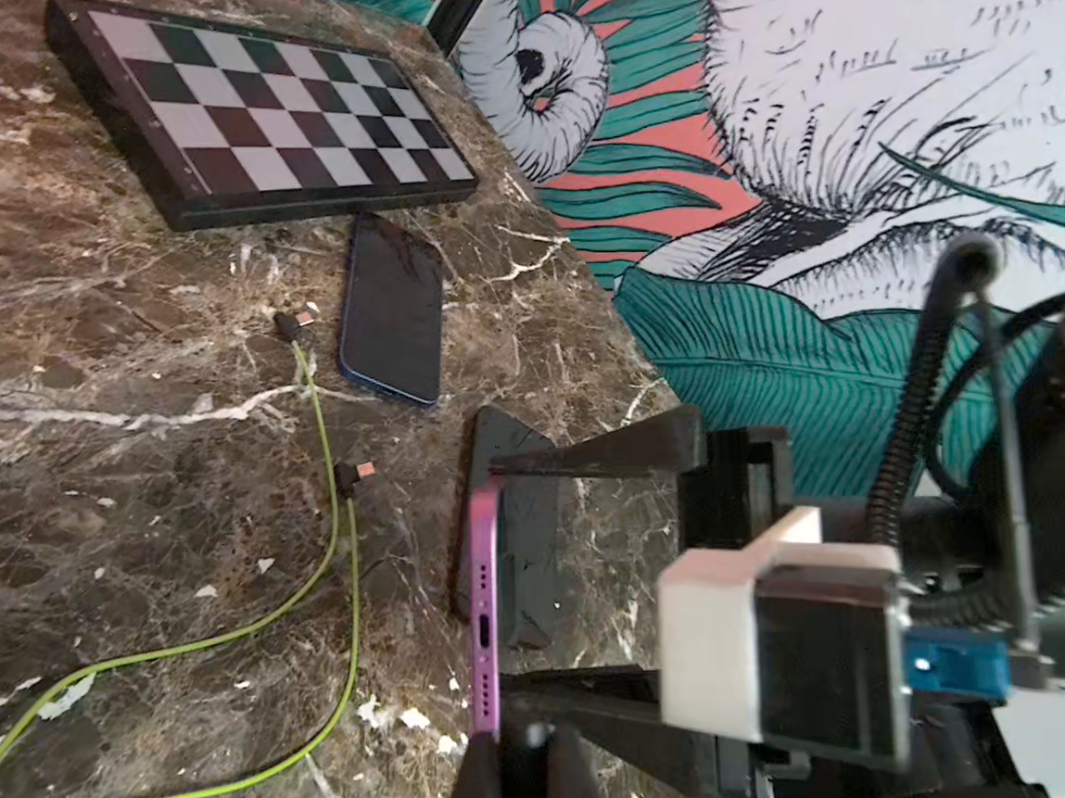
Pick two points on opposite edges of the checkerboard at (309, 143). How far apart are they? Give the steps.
True size ≈ 28.0 cm
Opposite edges: (94, 106), (473, 172)
Size in the image = √((473 - 94)² + (172 - 106)²) = 385 px
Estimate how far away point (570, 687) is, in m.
0.231
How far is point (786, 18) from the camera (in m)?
0.587
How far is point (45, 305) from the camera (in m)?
0.291
